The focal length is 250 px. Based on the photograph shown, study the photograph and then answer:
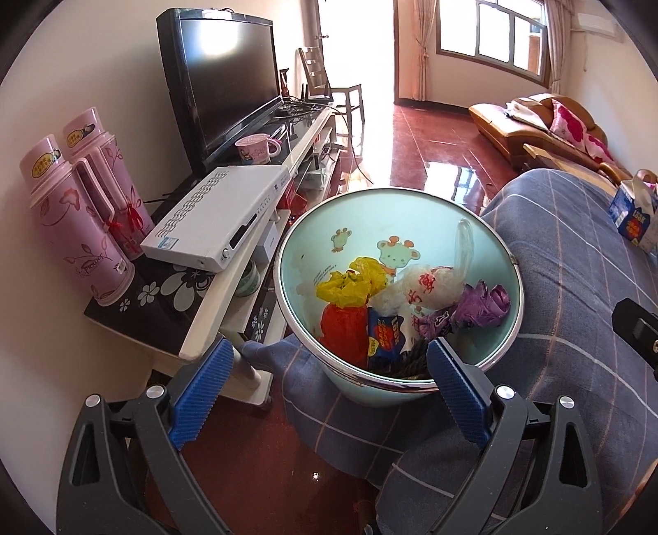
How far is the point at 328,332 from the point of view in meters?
0.28

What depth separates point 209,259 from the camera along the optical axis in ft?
1.27

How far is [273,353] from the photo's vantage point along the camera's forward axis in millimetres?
397

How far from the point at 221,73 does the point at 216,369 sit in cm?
83.4

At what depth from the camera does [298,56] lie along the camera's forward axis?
1.63 metres

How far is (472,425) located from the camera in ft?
0.20

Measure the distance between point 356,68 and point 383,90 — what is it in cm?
48.8

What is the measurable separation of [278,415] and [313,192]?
0.91 meters

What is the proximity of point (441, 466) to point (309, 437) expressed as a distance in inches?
8.20

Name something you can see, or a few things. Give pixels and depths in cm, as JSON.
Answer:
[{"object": "pink mug", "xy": [257, 148], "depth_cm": 66.3}, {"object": "white set-top box", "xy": [218, 214], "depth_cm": 46.5}, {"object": "white bag", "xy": [432, 284], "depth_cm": 26.8}, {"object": "light blue trash bin", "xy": [358, 218], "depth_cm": 29.3}, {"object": "blue packet", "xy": [385, 338], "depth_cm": 30.4}, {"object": "red bag", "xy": [344, 329], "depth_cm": 27.3}]

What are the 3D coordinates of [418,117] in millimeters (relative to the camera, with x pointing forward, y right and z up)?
(2415, 1025, 1754)

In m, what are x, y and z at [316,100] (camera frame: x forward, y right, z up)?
(1.239, -0.077, 0.986)

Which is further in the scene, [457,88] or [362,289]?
[457,88]

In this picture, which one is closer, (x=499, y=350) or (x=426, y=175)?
(x=499, y=350)

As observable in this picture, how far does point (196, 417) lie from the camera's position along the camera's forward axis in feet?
0.23

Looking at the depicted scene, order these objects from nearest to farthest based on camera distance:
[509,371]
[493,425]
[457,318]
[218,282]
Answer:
1. [493,425]
2. [509,371]
3. [457,318]
4. [218,282]

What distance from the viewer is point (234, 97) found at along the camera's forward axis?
0.66 meters

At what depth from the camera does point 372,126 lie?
2.19 metres
